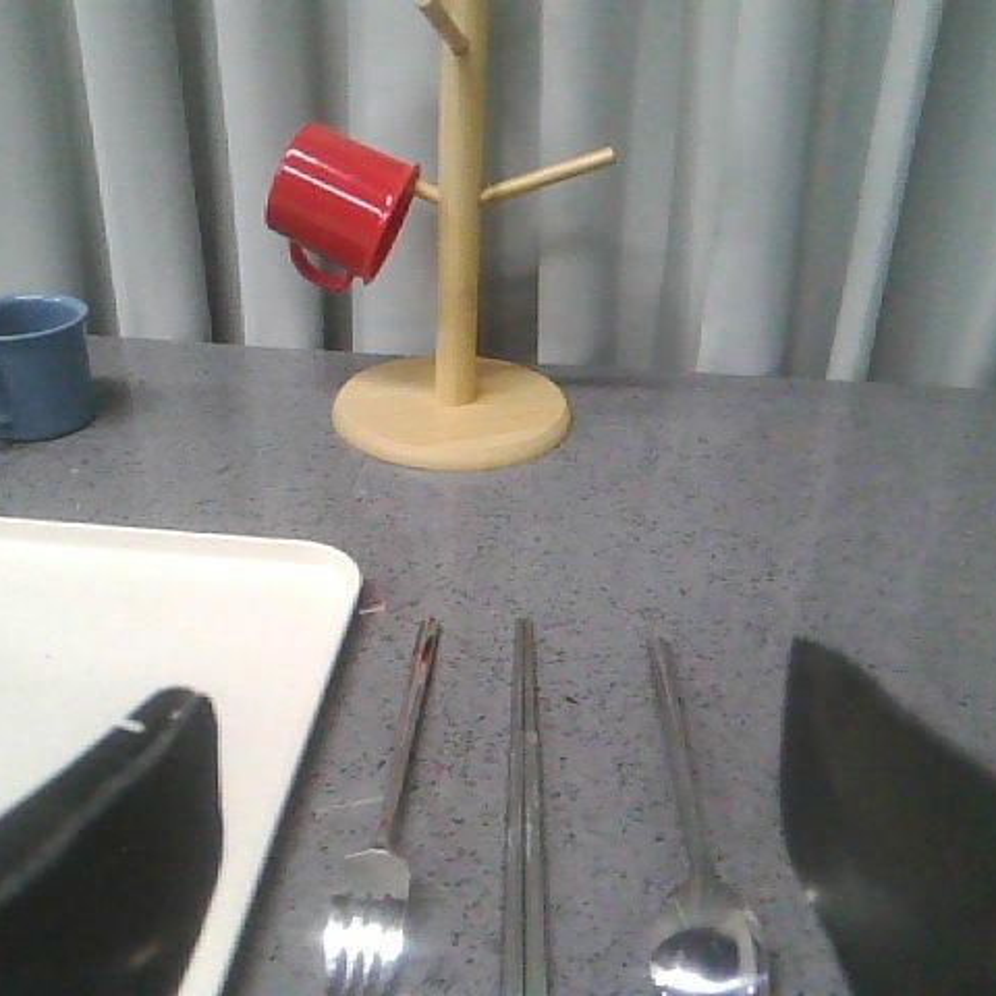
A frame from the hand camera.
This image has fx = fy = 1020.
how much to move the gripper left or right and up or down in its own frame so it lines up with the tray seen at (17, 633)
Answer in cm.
Left by 20cm, down by 15cm
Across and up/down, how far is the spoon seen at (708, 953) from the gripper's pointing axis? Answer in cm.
Right by 6cm, down by 18cm
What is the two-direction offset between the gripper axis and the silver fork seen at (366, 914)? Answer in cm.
Left by 4cm, down by 17cm
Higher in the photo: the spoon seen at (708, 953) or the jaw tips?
The jaw tips
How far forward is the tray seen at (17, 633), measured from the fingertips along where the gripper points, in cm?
29cm
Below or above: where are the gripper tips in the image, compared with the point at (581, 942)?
Above
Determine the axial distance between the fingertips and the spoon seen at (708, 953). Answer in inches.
6in
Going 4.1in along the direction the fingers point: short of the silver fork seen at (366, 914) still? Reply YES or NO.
YES
